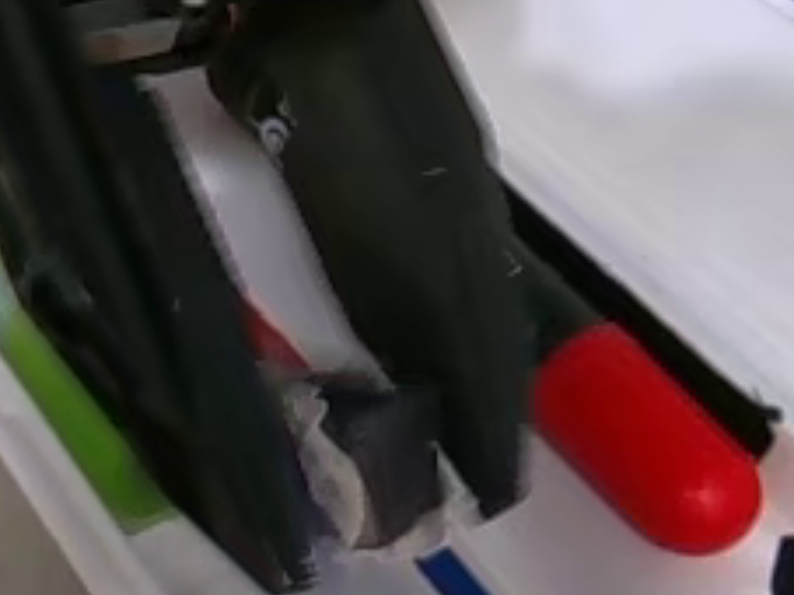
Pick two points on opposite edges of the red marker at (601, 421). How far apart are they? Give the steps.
True size ≈ 1.7 cm
Edge pixels: (566, 456), (659, 366)
Size in pixels = √((659 − 566)² + (456 − 366)²) = 129 px
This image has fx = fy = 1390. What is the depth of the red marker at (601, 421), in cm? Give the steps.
Depth = focal length × true size / size in pixels = 1390 × 1.7 / 129 = 18.3 cm
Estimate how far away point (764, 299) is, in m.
0.185
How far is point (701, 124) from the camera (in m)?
0.190
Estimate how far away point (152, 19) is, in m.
0.162
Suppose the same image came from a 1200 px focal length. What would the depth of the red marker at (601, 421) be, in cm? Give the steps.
Depth = focal length × true size / size in pixels = 1200 × 1.7 / 129 = 15.8 cm
